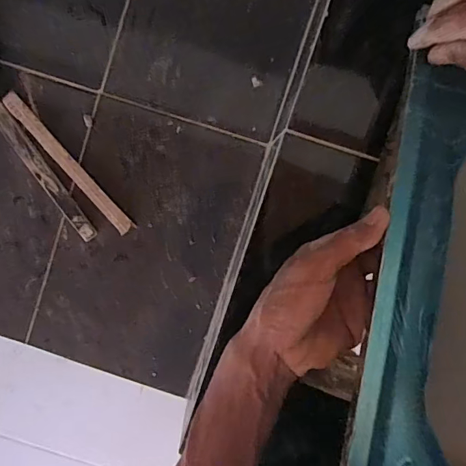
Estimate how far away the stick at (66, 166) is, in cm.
48.2
